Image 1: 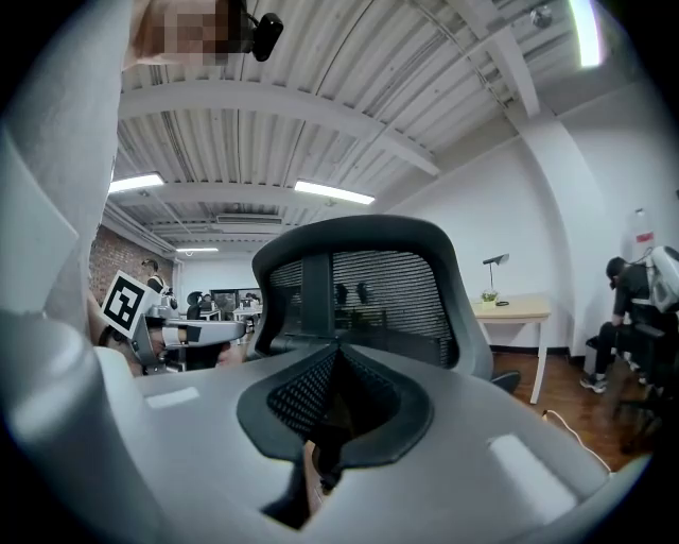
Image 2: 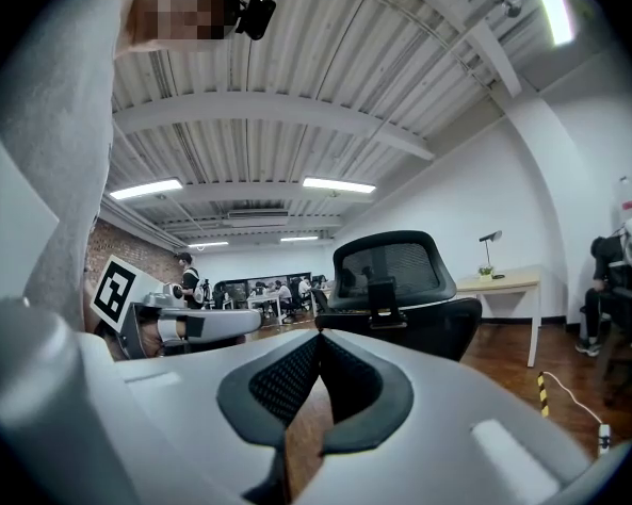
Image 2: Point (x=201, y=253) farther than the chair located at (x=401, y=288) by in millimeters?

4231 mm

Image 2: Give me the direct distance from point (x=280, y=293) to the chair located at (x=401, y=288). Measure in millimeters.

3982 mm

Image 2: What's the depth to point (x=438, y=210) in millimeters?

2216 mm

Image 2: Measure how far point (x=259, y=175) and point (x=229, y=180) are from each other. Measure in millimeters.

572 mm

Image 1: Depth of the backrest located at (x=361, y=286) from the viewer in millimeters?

167 mm

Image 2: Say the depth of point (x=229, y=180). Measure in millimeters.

2597 mm

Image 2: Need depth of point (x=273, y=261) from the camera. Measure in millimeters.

5142 mm

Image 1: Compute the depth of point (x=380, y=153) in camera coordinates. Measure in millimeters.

2069 mm

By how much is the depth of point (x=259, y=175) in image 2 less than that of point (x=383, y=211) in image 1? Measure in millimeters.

621 mm

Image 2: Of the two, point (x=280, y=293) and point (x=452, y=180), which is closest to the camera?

point (x=452, y=180)

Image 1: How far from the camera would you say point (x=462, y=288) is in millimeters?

159 mm

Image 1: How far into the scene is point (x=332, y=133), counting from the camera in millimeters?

1665 mm

